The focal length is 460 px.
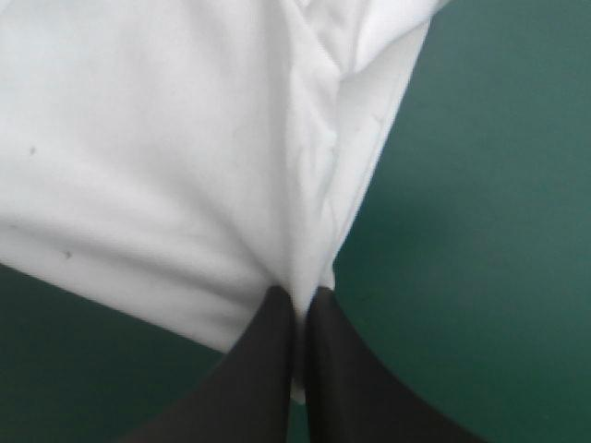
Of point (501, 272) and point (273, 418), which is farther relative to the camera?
point (501, 272)

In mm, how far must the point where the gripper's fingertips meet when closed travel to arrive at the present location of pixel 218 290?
40

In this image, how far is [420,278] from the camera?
18.1 centimetres

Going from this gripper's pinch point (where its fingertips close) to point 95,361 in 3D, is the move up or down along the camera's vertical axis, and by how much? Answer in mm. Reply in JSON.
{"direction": "down", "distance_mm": 37}

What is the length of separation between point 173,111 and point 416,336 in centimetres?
12.8

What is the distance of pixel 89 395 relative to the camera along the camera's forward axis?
0.653 feet

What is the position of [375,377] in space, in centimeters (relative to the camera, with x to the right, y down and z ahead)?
(1.4, 3.0, 7.8)

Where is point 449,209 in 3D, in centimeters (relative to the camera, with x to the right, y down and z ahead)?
(5.9, 0.3, 17.5)

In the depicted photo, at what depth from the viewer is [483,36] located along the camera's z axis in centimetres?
16.4

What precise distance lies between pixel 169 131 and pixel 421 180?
94 mm

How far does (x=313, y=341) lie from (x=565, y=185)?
0.418ft

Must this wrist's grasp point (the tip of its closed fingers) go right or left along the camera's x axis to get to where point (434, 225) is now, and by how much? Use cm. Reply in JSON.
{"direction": "right", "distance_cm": 5.3}

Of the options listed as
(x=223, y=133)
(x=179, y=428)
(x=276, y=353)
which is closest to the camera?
(x=179, y=428)

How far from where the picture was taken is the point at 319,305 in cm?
10.5

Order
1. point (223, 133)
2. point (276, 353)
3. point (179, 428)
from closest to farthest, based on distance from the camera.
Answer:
1. point (179, 428)
2. point (276, 353)
3. point (223, 133)

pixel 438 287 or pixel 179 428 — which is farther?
pixel 438 287

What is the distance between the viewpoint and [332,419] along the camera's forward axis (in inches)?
2.64

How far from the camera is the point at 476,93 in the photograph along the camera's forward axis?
16.7 centimetres

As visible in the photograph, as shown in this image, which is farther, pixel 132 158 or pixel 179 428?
pixel 132 158

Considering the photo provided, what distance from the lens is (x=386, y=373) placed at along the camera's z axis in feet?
0.262

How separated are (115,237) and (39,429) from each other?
11.4 cm

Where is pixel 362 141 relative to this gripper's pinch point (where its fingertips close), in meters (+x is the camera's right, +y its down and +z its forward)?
(0.022, -0.052, 0.035)

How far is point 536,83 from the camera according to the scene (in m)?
0.165

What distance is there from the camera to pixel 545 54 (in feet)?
0.535

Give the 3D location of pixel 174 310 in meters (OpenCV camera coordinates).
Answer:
(-0.042, 0.038, 0.159)

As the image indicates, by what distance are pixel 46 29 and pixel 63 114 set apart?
0.099 feet

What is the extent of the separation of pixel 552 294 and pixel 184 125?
0.496 ft
